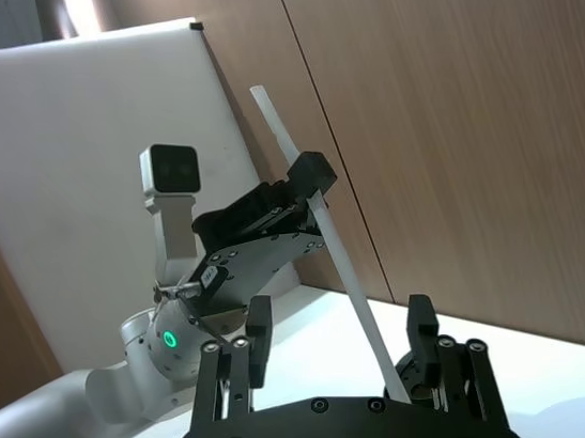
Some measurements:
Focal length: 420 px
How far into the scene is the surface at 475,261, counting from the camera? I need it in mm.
about 556 millimetres
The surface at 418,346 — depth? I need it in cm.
about 15 centimetres
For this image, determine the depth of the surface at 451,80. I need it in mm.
about 471 millimetres
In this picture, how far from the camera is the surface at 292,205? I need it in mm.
about 227 millimetres
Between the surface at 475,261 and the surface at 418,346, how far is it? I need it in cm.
about 45 centimetres
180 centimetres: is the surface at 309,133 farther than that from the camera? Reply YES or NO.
NO
